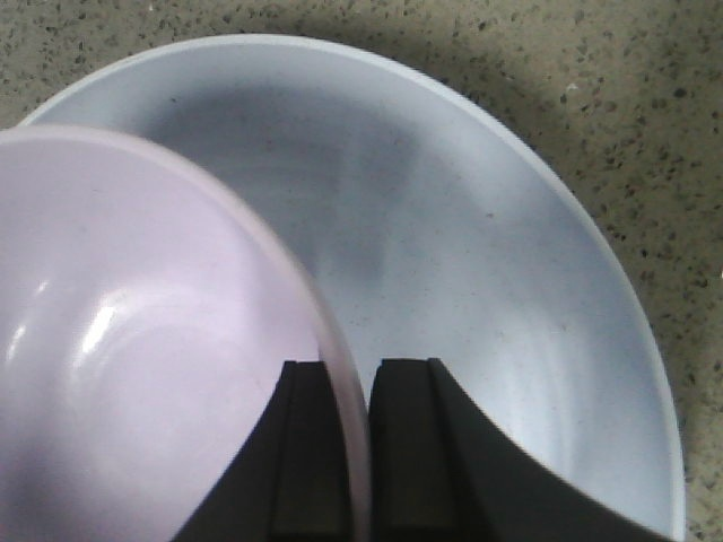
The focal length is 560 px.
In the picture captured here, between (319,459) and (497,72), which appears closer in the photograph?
(319,459)

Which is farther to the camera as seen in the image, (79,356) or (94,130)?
(79,356)

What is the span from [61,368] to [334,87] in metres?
0.112

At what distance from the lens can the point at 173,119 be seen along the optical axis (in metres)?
0.176

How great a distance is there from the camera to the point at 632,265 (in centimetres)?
15.9

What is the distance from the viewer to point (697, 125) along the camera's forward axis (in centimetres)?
15.7

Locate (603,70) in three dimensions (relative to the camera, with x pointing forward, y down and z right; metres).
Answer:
(0.163, -0.052, 0.070)

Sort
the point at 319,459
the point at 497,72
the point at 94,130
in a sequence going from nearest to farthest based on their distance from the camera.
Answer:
the point at 319,459, the point at 94,130, the point at 497,72

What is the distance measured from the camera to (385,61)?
152mm

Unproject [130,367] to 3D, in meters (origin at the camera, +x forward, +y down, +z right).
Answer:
(0.160, 0.033, -0.066)

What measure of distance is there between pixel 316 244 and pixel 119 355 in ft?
0.215

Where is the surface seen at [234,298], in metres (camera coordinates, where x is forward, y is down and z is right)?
(0.148, 0.012, -0.034)

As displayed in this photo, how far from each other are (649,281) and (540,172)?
4.8cm

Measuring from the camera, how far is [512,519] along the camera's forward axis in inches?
2.51

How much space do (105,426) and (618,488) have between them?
0.138 m

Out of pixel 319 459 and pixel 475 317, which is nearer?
pixel 319 459

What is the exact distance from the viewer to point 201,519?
0.069 m

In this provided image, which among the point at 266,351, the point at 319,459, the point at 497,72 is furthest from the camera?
the point at 497,72

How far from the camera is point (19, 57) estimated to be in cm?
21.5

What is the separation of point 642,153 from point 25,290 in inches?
6.85

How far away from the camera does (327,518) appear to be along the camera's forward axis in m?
0.071

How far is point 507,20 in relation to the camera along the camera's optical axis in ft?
0.562

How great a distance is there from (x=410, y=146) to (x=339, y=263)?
43mm
